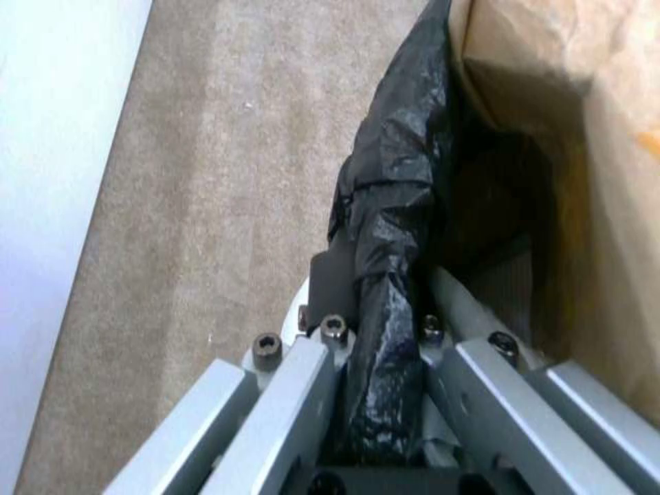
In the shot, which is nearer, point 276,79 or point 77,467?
point 77,467

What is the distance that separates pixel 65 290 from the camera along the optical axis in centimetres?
44.9

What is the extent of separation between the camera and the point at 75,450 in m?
0.410

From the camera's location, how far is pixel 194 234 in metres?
0.546

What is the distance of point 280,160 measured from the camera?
0.631 meters

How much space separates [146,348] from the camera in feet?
1.537

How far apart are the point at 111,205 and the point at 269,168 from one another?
25.7cm

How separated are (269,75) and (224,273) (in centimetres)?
34.1

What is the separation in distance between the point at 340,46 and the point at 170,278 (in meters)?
0.526

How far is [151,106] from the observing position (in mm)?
616

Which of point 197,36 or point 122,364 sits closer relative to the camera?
point 122,364

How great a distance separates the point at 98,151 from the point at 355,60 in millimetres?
518

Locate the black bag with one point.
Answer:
(388,227)

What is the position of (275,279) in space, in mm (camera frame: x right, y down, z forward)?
(-87, 39, 545)

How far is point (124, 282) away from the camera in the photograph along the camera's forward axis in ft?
1.621

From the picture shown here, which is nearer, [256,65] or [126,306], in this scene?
[126,306]

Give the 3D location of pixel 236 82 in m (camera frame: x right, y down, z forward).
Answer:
(-0.185, -0.246, 0.671)

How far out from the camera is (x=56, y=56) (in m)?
0.391
